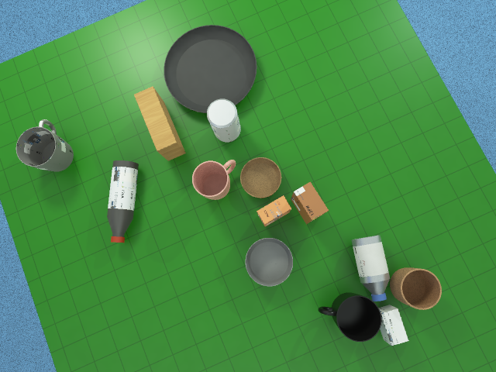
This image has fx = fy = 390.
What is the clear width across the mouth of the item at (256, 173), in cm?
about 9.2 centimetres
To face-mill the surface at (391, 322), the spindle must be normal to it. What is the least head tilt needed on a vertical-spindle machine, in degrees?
about 0 degrees
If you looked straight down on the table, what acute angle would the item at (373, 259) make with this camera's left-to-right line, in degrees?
about 80 degrees
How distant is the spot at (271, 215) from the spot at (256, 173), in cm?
about 14.3 centimetres
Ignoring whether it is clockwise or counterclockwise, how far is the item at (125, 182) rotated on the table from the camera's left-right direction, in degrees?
about 87 degrees
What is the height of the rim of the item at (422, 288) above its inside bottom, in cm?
about 7.2 centimetres
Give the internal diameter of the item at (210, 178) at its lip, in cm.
about 7.4 centimetres
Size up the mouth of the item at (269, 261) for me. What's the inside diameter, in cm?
about 10.3 centimetres
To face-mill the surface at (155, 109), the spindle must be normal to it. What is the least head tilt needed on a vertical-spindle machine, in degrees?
about 0 degrees
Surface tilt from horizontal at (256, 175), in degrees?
about 0 degrees
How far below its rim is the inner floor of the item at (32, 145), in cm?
about 9.0 centimetres
